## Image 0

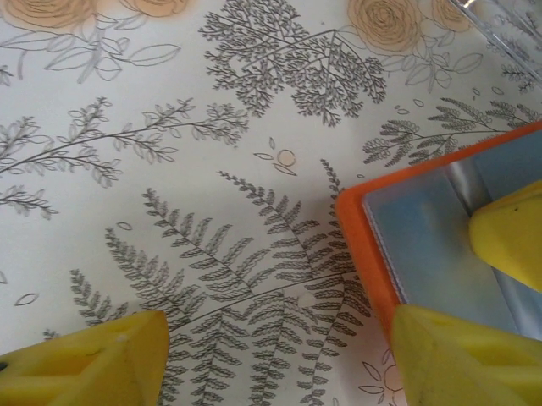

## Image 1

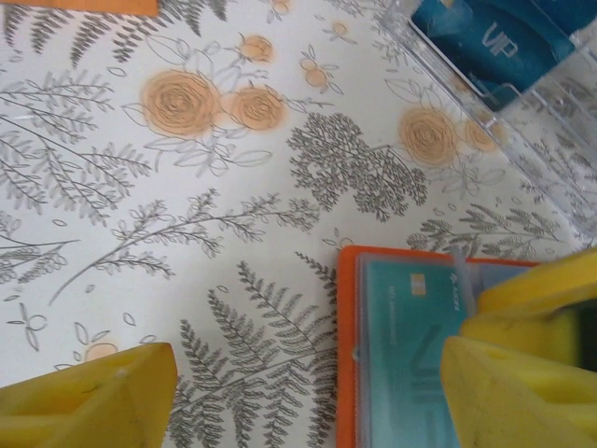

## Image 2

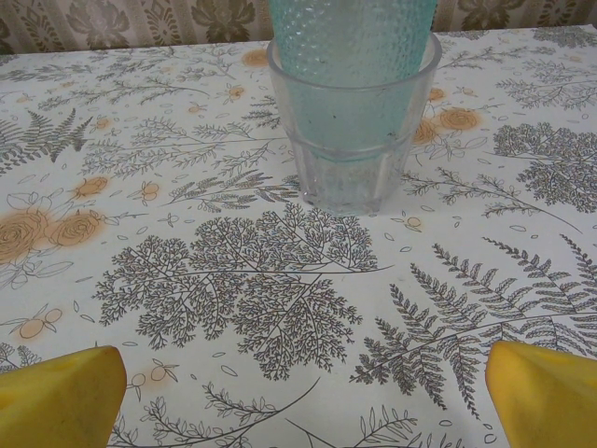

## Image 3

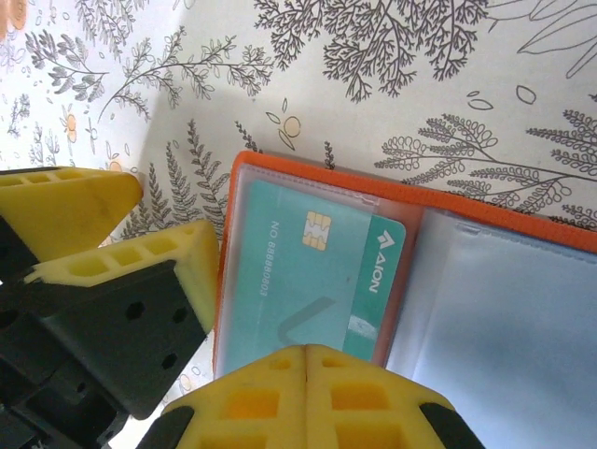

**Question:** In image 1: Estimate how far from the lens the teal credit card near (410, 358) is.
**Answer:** Approximately 17.2 cm

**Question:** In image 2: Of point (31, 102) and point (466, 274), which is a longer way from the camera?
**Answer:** Point (31, 102)

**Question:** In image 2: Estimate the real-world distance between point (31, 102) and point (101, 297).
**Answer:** Approximately 25.7 cm

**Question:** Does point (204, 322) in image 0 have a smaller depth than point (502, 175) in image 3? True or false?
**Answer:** False

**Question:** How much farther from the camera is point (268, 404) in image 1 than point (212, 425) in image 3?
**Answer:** 10.7 cm

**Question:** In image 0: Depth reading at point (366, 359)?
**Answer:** Approximately 13.1 cm

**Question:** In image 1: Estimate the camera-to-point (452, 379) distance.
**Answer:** Approximately 8.8 cm

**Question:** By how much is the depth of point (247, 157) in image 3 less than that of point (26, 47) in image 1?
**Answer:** 5.5 cm

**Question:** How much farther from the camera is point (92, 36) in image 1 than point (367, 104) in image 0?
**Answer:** 4.2 cm

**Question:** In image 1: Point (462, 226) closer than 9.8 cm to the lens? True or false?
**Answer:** False

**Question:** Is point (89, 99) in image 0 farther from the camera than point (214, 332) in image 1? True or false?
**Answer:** False

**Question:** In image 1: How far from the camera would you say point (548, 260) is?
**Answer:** Approximately 22.2 cm

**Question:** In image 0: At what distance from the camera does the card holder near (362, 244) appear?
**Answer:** Approximately 11.4 cm

